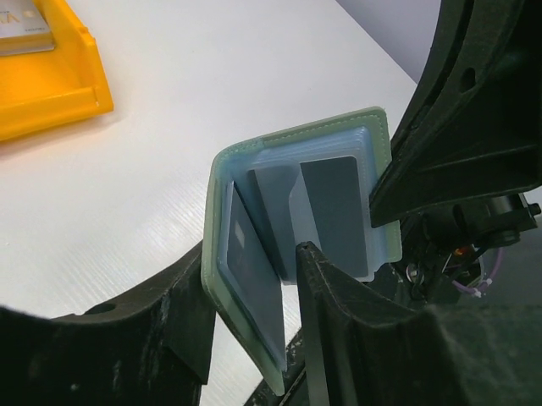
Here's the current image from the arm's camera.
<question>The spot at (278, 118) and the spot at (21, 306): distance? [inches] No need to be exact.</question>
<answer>Around 14 inches</answer>
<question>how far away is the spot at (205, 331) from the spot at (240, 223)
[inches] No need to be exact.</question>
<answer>Around 2 inches</answer>
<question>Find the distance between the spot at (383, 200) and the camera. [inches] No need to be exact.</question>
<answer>Around 7 inches</answer>
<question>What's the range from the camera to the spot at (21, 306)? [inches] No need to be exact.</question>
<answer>Around 11 inches</answer>
